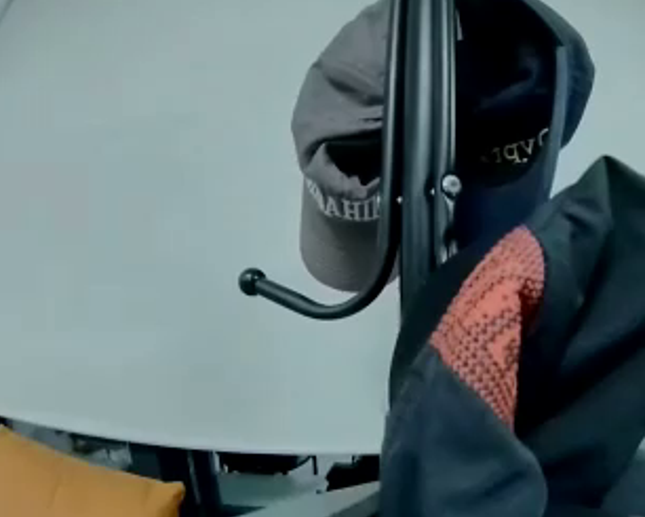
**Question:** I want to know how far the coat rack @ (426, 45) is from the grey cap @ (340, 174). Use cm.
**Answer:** about 10.4 centimetres

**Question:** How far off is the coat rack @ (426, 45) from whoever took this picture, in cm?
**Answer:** about 18.8 centimetres

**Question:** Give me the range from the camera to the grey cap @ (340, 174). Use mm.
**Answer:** about 234 millimetres

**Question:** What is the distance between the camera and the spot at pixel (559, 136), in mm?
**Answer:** about 132 millimetres

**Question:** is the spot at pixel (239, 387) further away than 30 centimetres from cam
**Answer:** yes

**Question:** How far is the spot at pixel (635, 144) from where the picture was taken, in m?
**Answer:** about 0.523 metres

